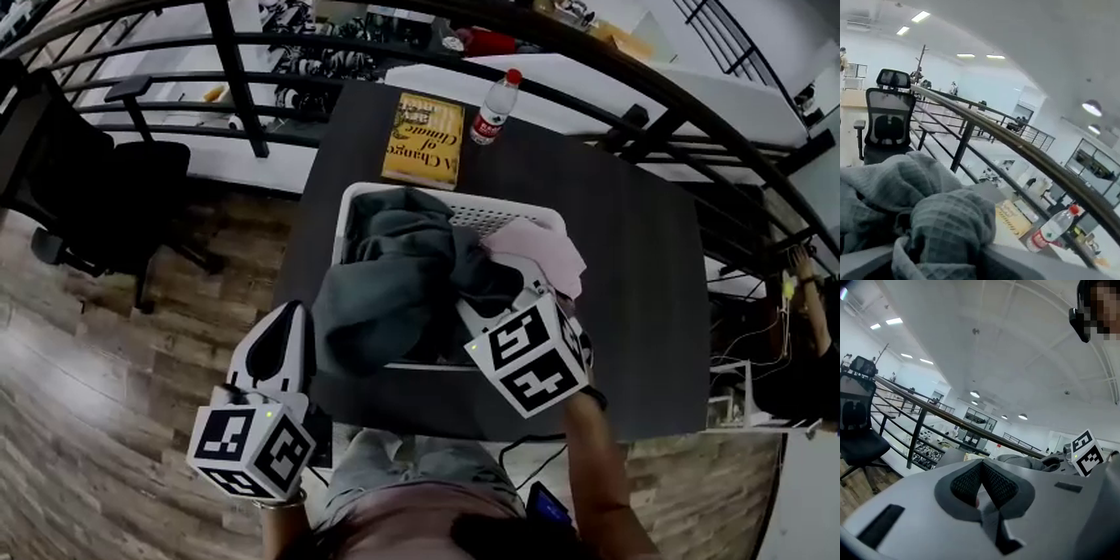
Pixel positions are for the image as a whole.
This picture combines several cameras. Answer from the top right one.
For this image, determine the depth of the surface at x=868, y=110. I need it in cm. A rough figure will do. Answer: Depth: 108 cm.
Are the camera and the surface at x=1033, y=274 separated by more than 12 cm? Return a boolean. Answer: false
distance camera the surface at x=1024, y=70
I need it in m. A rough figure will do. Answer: Close to 3.36 m.
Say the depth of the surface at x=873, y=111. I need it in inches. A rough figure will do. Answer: It's 44 in away.
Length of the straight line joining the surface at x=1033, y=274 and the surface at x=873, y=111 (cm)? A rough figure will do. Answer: About 154 cm apart.
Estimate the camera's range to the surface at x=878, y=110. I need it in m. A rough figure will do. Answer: The depth is 1.15 m.
